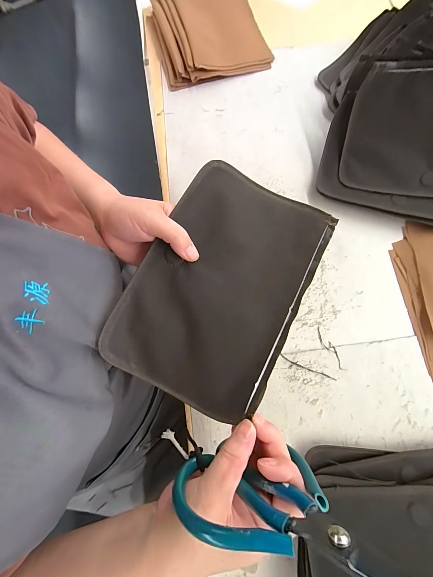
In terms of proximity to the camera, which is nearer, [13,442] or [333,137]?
[13,442]

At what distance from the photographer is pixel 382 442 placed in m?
0.29

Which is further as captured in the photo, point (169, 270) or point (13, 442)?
point (169, 270)

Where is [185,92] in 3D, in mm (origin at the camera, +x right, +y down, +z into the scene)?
(-54, -338, 421)

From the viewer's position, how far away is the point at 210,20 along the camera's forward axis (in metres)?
0.42

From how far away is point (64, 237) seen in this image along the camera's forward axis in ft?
0.65

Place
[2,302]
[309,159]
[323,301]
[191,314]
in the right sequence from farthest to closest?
[309,159] → [323,301] → [191,314] → [2,302]

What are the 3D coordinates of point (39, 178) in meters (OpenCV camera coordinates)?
(-0.137, -0.085, 0.189)

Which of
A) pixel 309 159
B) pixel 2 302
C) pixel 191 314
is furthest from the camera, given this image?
pixel 309 159

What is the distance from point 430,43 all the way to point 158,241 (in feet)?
1.57

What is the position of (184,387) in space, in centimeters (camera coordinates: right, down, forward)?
(-2.8, 8.7, 21.4)

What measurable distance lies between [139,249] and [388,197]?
34.6 centimetres

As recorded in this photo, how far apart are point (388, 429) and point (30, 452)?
35.7 centimetres

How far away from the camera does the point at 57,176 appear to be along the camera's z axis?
220mm

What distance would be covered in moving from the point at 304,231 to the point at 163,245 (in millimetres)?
139

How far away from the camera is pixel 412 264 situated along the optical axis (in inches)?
13.16

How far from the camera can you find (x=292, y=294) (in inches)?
8.81

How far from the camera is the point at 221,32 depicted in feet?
1.39

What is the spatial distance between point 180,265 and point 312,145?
318 mm

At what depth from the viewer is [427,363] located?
1.008ft

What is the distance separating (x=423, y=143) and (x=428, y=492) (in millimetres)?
416

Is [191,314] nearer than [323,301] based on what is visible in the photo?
Yes

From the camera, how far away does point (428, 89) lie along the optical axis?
1.013 ft
